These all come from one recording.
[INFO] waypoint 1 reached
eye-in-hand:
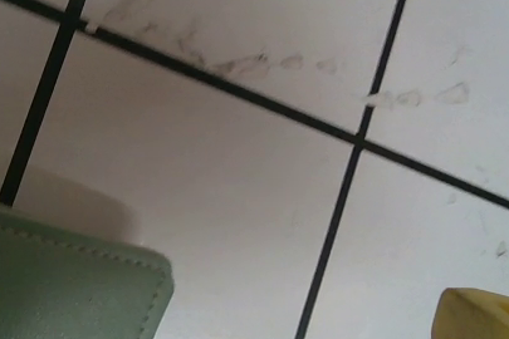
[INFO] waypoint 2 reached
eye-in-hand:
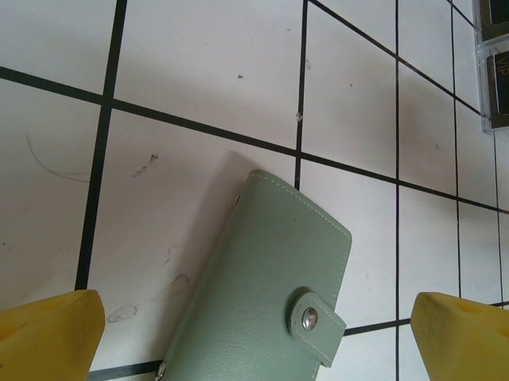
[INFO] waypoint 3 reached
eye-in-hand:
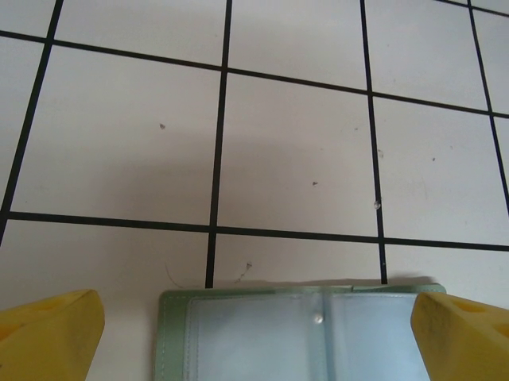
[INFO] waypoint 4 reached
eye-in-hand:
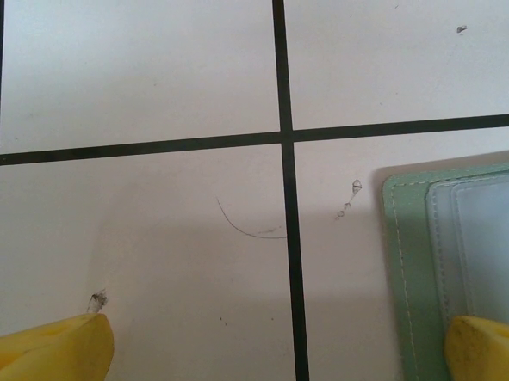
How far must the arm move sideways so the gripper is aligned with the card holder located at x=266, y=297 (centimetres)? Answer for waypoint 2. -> Right: 0.4 centimeters
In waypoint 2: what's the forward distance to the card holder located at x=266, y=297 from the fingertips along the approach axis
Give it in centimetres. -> ~3.2 centimeters
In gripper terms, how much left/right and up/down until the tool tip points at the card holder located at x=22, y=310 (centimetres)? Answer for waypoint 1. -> Left: 3.6 centimeters, then down: 1.1 centimeters
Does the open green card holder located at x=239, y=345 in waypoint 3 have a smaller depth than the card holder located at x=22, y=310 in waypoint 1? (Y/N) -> N
